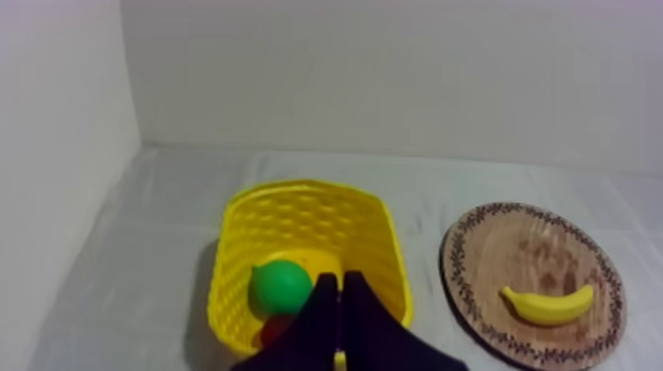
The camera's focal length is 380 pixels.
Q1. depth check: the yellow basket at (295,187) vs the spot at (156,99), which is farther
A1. spot at (156,99)

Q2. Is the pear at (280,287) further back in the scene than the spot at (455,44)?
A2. No.

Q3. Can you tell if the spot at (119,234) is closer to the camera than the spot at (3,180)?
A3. No.

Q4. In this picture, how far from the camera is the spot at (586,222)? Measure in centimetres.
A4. 59.6

